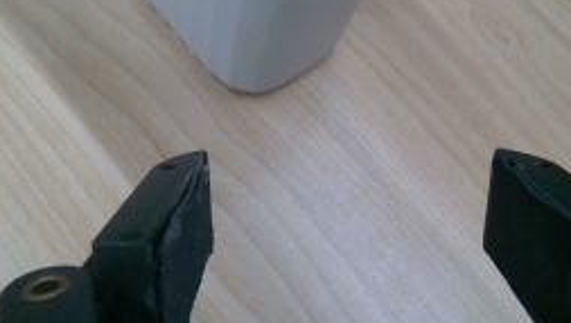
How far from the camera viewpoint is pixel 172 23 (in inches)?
8.41

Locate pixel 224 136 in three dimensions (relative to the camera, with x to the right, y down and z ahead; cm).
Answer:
(-2.5, -1.1, 20.8)

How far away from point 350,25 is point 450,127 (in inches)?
2.80

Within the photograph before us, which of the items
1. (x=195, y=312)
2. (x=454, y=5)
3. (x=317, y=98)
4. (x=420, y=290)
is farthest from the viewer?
(x=454, y=5)

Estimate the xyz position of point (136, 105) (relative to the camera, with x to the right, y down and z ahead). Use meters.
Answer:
(-0.061, -0.023, 0.205)

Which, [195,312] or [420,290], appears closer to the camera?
[195,312]

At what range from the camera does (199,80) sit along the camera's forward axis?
216 mm

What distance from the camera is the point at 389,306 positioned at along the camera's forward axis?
7.72 inches

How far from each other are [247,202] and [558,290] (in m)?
0.14

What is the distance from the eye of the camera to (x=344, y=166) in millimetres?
215

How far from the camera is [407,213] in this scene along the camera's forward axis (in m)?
0.21

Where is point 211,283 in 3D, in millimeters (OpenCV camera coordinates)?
(-27, 45, 185)

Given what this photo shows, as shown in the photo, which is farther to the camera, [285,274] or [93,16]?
[93,16]

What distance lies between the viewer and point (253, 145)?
0.688ft

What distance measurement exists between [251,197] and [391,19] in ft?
0.41

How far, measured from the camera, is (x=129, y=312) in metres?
0.07

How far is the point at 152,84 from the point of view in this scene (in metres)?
0.21

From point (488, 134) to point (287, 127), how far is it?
10.2 centimetres

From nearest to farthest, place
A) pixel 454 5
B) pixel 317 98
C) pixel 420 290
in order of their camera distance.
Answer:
pixel 420 290 → pixel 317 98 → pixel 454 5

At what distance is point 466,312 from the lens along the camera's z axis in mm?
202

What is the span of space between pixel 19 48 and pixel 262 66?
101mm
